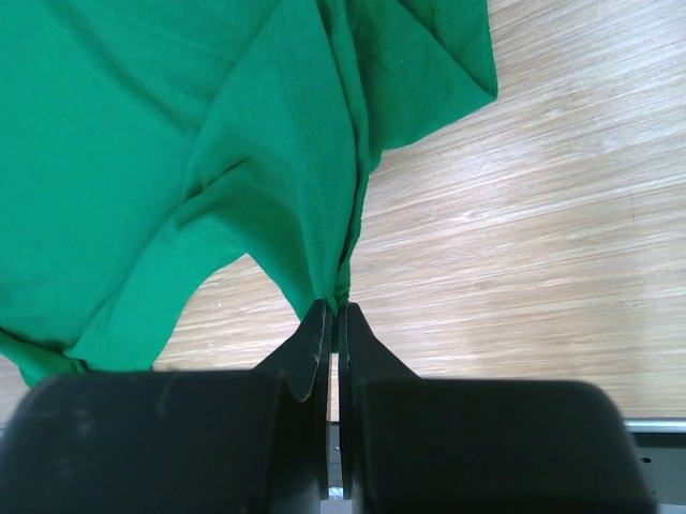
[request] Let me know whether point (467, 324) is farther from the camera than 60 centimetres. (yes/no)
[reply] no
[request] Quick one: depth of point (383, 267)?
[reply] 24.6 centimetres
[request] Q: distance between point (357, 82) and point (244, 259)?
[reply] 14.3 centimetres
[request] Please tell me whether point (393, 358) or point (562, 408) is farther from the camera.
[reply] point (393, 358)
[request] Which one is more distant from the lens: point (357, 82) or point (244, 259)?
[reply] point (244, 259)
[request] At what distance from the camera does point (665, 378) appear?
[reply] 23.8 centimetres
